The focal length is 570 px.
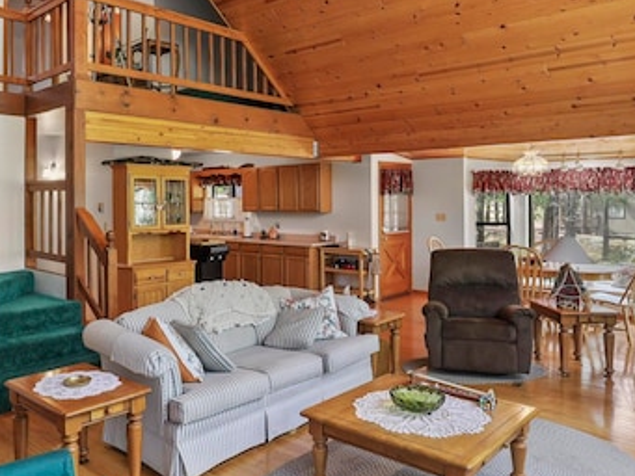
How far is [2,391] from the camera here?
3.82m

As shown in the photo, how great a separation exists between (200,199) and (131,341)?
23.7ft

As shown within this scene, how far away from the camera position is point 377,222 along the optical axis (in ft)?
27.2

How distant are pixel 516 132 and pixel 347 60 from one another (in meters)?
1.77

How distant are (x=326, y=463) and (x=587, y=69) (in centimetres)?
379

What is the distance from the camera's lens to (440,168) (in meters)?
9.30

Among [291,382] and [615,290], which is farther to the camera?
[615,290]

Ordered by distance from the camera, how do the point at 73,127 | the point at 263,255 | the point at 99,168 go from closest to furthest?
1. the point at 73,127
2. the point at 99,168
3. the point at 263,255

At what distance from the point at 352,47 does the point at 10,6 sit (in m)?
4.15

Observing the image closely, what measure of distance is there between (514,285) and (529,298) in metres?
1.38

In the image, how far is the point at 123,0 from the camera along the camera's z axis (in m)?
4.81

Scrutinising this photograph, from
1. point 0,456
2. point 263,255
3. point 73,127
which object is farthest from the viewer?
point 263,255

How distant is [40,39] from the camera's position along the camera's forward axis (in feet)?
17.5

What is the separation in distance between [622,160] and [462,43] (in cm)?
446

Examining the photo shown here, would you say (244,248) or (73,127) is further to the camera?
(244,248)

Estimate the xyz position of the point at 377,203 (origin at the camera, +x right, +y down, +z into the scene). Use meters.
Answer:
(0.79, -0.50, 8.26)

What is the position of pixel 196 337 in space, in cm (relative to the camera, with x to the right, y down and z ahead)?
(-76, 62, 349)

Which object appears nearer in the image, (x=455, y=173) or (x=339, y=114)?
(x=339, y=114)

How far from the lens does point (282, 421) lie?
12.2ft

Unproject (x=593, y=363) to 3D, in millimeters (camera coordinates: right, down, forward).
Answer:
(2484, 1150, 5825)

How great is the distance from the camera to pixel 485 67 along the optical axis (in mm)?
5259

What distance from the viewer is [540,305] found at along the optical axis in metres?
5.77

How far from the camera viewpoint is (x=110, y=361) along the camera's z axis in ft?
11.0
